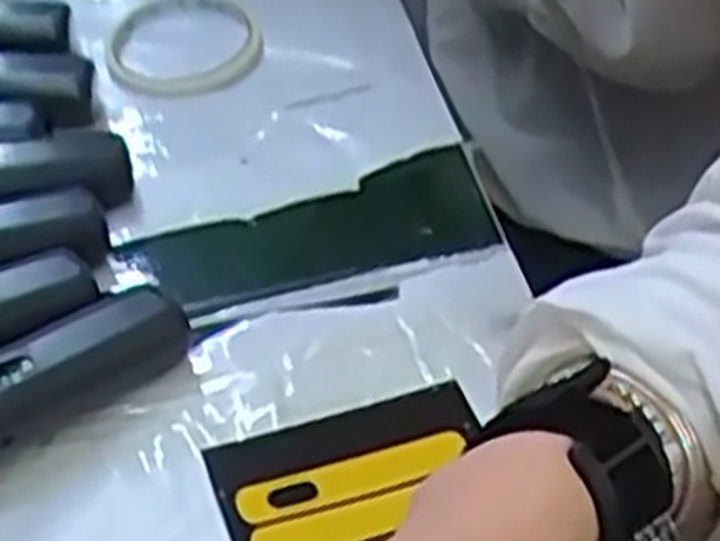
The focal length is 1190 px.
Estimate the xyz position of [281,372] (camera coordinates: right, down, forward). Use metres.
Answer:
(-0.033, 0.042, 0.494)

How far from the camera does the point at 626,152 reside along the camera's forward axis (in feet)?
2.52

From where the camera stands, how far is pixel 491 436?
0.34 m

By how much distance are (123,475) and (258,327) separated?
92 millimetres

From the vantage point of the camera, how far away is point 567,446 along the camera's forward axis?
0.33 m

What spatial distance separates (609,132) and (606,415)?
45.9cm

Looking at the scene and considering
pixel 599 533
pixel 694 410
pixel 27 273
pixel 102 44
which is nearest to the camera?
pixel 599 533

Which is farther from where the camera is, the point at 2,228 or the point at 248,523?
the point at 2,228

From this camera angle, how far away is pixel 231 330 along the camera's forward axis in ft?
1.68

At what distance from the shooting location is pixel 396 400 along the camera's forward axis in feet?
1.56

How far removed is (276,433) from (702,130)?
17.15 inches

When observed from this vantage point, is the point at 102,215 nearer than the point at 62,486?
No

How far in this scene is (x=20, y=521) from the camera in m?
0.44

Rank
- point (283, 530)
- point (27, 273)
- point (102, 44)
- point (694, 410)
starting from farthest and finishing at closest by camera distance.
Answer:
point (102, 44), point (27, 273), point (283, 530), point (694, 410)

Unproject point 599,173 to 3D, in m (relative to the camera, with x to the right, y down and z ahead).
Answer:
(0.152, -0.061, 0.769)

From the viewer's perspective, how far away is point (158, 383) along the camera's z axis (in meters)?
0.48

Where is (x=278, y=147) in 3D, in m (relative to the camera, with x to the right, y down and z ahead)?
(-0.041, -0.061, 0.597)

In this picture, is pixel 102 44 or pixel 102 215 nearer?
pixel 102 215

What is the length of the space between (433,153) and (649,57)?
127 mm

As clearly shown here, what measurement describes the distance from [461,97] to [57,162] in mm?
310

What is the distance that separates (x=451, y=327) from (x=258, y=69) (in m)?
0.22

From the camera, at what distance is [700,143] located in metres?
0.79

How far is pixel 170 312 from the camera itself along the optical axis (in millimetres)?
481
